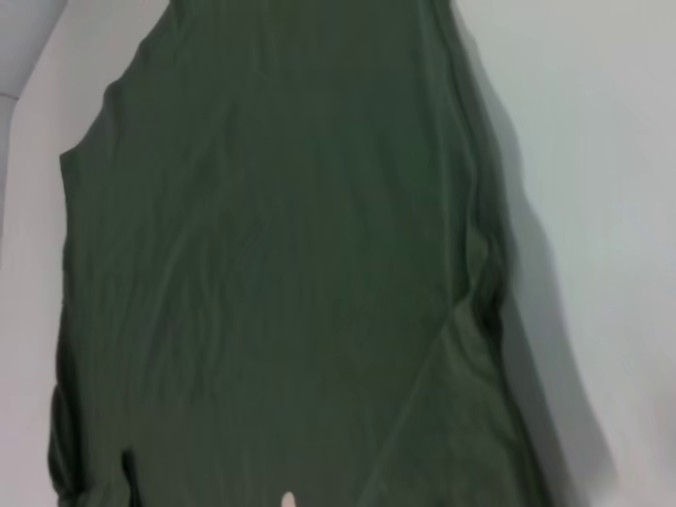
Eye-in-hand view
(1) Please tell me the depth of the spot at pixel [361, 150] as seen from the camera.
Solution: Close to 35 cm.
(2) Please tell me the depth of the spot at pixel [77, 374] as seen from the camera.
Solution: Close to 61 cm.
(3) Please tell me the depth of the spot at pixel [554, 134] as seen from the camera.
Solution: Close to 25 cm.
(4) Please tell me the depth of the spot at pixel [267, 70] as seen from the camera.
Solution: Close to 45 cm.
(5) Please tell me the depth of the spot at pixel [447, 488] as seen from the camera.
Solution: Close to 25 cm.
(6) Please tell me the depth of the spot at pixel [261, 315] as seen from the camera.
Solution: Close to 39 cm.
